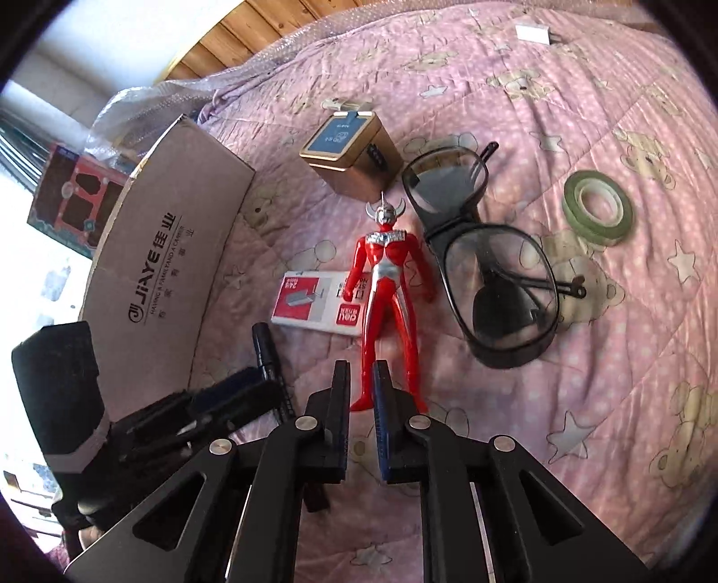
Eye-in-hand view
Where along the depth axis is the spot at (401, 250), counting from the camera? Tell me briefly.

13.8 cm from the camera.

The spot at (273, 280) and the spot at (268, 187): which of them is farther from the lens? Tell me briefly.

The spot at (268, 187) lies farther out.

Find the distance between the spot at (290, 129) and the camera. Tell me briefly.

Looks like 29.6 cm.

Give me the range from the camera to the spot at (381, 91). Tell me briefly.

23.8 cm from the camera.

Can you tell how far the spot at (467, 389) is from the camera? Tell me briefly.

About 12.3 cm.

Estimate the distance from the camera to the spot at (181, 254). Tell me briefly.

Estimated at 22.7 cm.

